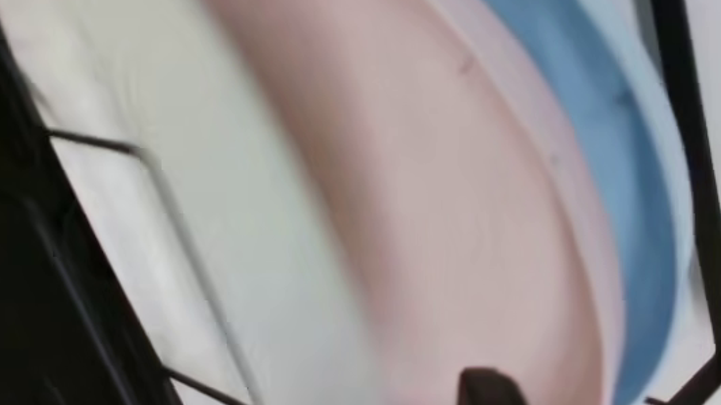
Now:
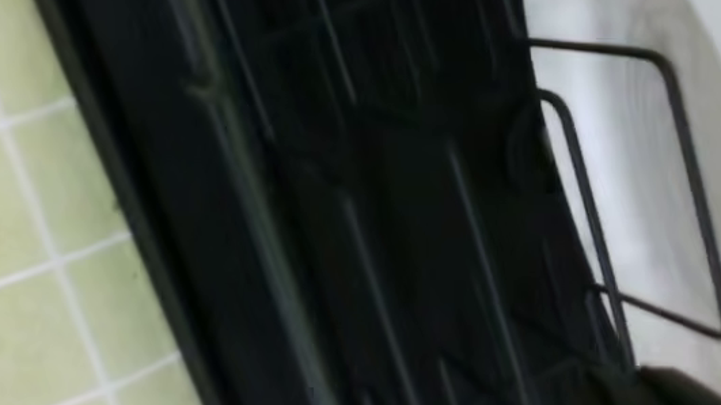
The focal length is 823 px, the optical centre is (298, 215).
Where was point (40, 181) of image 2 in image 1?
out of view
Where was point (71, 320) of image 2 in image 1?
out of view
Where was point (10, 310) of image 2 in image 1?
out of view
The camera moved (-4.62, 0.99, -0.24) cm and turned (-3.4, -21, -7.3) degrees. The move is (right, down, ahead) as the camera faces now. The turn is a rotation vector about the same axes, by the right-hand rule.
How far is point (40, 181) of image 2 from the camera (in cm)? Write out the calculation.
Match in image 1: out of view, so can't triangulate
Depth by eye ~ 28.7 cm
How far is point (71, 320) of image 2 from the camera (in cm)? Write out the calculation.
Match in image 1: out of view, so can't triangulate
Depth by eye ~ 29.9 cm
